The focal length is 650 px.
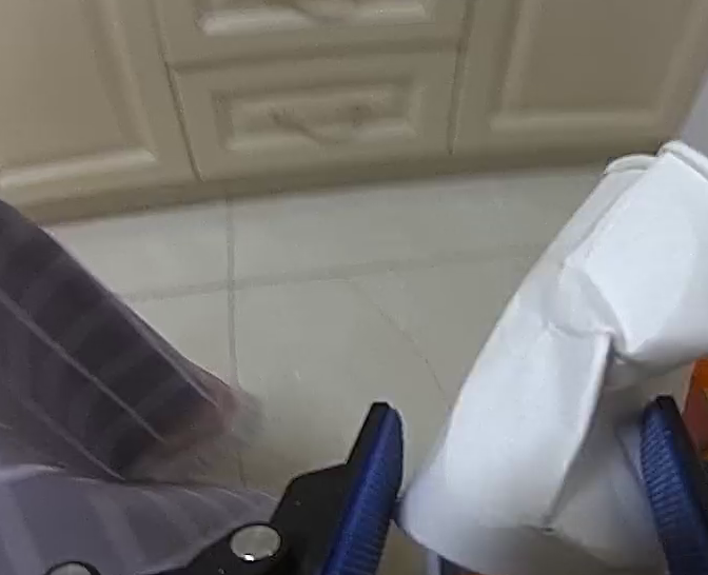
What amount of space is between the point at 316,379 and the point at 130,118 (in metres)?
0.459

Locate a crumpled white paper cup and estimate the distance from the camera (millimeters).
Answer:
(620, 341), 95 millimeters

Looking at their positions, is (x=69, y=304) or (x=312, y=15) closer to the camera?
(x=69, y=304)

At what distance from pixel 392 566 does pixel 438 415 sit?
22.0 centimetres

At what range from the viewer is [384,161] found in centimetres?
102.5

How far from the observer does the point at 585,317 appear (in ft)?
0.333

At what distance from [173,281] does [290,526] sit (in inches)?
37.65

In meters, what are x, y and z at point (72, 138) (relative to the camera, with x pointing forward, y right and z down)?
(0.899, -0.436, -0.211)

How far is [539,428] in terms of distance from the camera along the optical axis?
0.327 feet

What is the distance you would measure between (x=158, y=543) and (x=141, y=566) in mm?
12

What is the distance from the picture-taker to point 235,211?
1074 millimetres

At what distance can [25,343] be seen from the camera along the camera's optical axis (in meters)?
0.264

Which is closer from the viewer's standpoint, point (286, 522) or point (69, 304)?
point (286, 522)

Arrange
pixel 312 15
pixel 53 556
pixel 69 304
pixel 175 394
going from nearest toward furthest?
pixel 53 556 < pixel 69 304 < pixel 175 394 < pixel 312 15

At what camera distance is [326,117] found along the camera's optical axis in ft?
3.047

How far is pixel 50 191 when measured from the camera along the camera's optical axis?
0.983 m

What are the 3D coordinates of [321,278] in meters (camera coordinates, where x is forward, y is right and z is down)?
(1.000, -0.050, -0.013)

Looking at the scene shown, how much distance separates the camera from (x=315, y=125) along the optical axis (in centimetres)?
94.1
